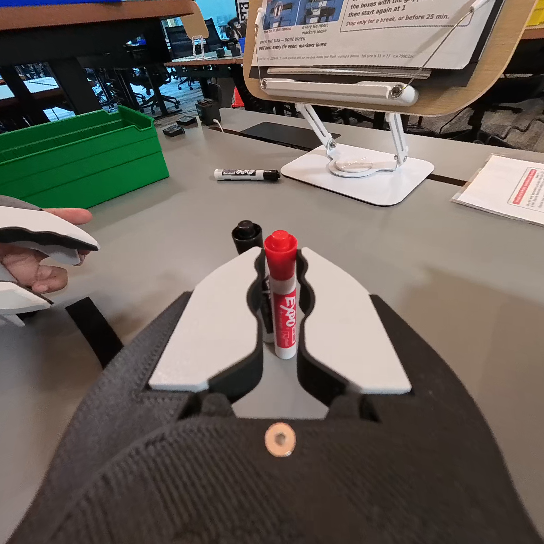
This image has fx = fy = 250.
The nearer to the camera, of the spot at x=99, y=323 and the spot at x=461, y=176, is the spot at x=99, y=323.
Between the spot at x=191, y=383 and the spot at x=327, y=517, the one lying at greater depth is the spot at x=191, y=383.
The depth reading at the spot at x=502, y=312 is 21.6 cm.
